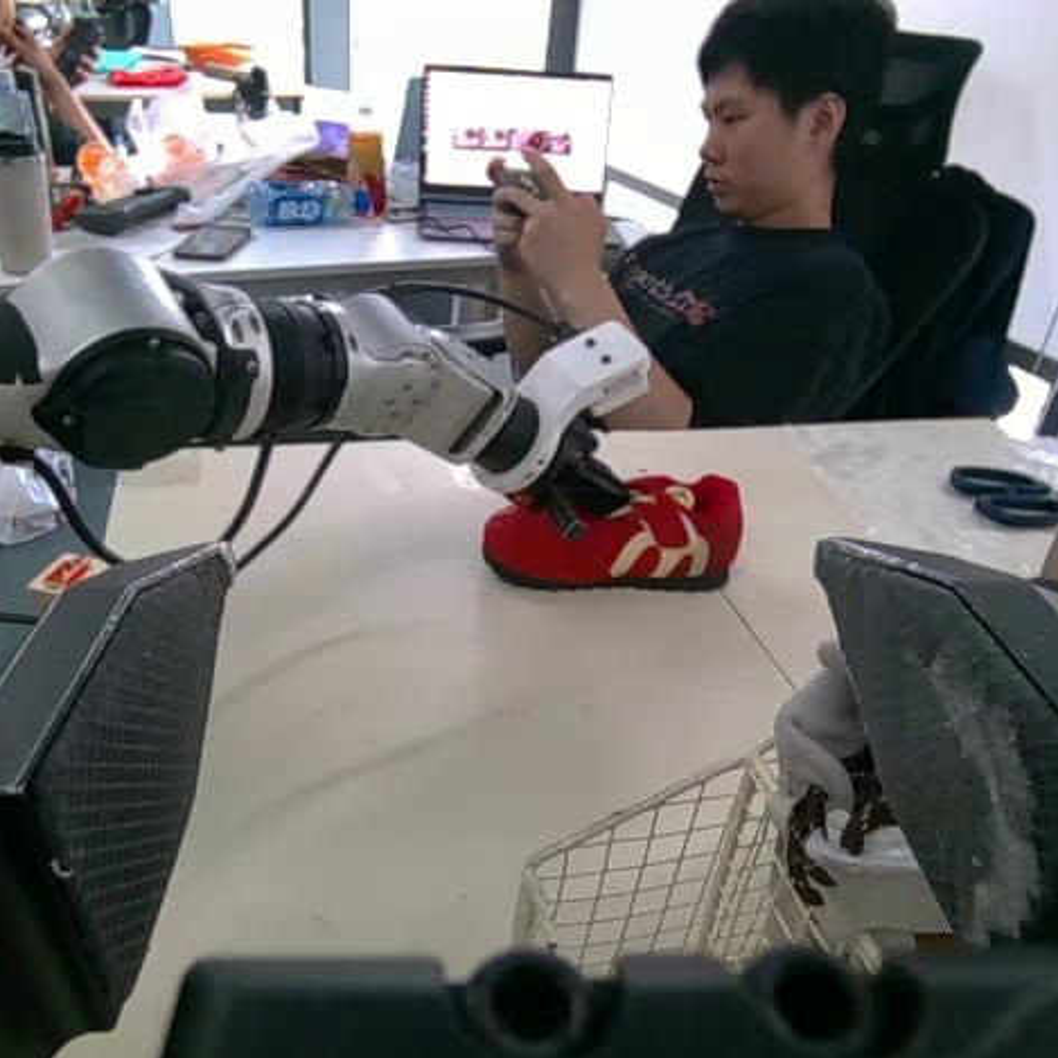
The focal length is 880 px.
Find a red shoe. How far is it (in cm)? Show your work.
Location: (675, 540)
Endpoints: (486, 533), (741, 533)
Size in the image = 741 - 486 = 255 px
Actual size ≈ 15.7 cm
Depth = focal length · actual size / size in the image = 880 · 15.7 / 255 = 54.2 cm
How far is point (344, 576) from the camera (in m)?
0.555
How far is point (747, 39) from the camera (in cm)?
90.2
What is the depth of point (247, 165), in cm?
146.0
